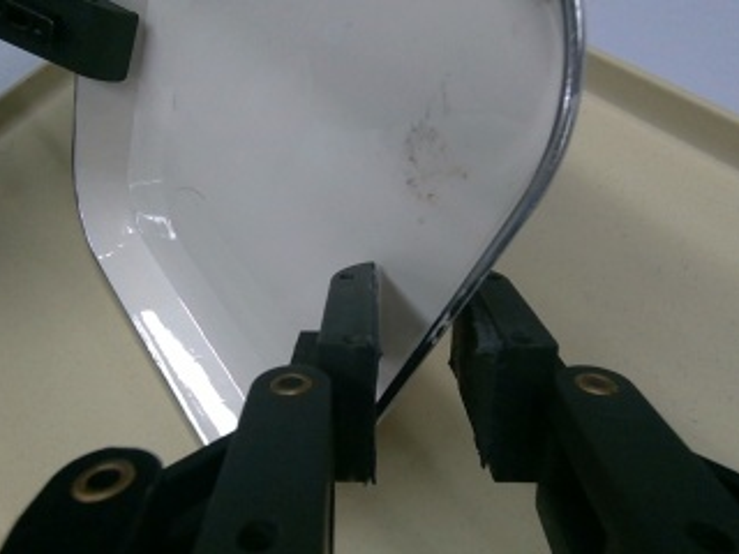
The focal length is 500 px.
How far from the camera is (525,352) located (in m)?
0.073

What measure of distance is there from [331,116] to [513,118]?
0.154 feet

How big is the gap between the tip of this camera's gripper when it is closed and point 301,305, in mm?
29

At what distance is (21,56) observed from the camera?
283 mm

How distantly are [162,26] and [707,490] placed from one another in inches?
6.91

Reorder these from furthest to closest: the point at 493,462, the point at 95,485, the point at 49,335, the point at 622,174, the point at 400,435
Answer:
the point at 49,335, the point at 622,174, the point at 400,435, the point at 493,462, the point at 95,485

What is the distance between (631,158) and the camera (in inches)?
6.66

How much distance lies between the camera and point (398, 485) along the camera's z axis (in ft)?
0.465

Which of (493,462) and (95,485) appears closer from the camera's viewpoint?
(95,485)

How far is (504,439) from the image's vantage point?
0.251 feet

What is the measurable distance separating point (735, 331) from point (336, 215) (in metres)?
0.117

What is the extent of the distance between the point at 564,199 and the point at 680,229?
0.117ft

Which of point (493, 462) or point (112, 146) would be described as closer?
point (493, 462)

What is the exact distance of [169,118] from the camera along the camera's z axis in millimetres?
164

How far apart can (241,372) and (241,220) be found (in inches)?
1.77

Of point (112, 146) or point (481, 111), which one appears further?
point (112, 146)

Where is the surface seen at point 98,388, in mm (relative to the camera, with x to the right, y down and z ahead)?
(-96, 39, 177)

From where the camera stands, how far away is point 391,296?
3.77 inches

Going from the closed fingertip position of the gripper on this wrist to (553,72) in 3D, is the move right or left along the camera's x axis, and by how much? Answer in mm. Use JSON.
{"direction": "right", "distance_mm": 18}

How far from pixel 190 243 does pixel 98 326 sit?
0.057m

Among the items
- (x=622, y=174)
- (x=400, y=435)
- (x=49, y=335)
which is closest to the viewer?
(x=400, y=435)

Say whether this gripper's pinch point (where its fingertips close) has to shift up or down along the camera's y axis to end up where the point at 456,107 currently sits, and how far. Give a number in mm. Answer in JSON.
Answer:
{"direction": "up", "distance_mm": 36}

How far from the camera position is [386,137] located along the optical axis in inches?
3.84

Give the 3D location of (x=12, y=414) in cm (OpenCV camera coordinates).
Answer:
(-12.8, 4.9, 18.0)

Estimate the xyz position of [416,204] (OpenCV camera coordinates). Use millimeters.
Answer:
(9, -13, 93)

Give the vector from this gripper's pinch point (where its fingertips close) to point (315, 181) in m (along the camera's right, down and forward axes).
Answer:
(-0.022, -0.029, 0.005)

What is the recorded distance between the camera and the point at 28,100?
25.1 centimetres
